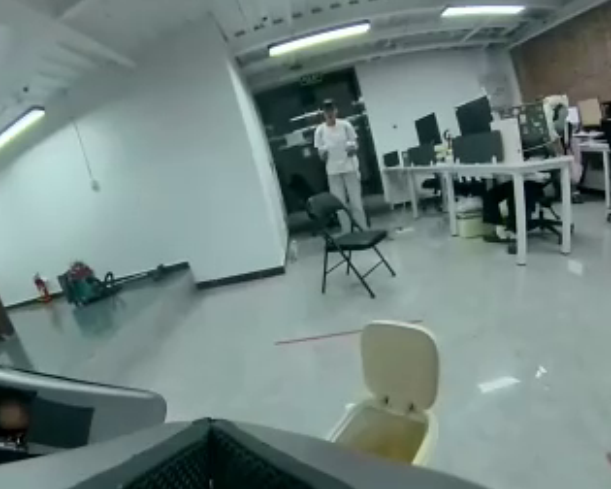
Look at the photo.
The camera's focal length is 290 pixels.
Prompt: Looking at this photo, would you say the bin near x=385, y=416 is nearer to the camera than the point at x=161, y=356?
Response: yes

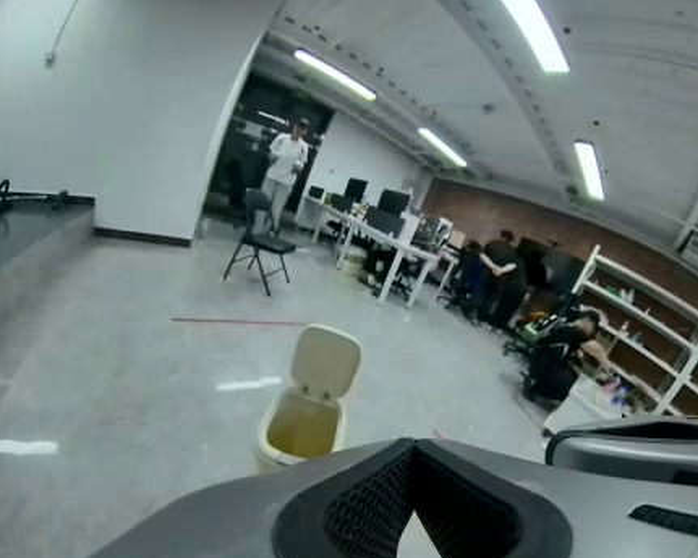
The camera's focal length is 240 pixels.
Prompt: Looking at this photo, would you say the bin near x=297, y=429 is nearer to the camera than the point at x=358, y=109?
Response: yes

